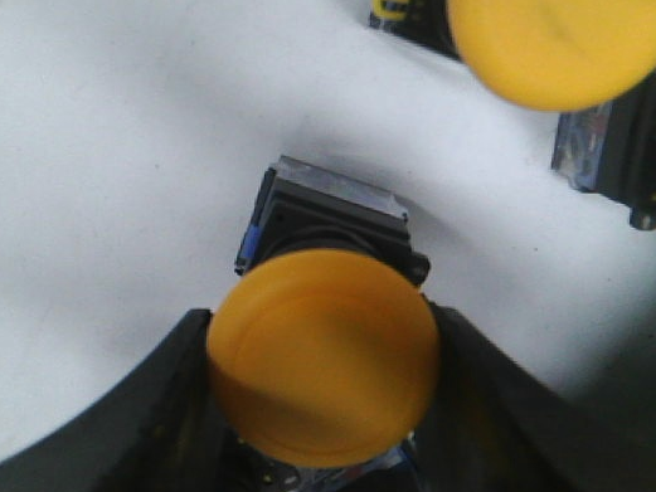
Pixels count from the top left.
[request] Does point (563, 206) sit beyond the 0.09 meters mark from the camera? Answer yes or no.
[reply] yes
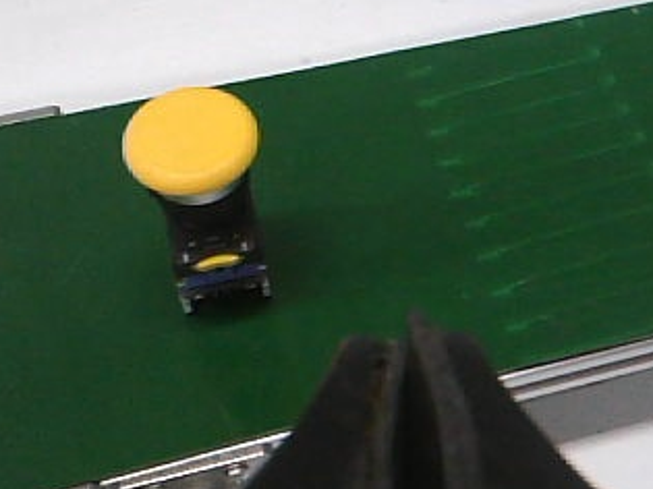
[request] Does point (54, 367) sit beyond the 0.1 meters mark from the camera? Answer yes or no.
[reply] yes
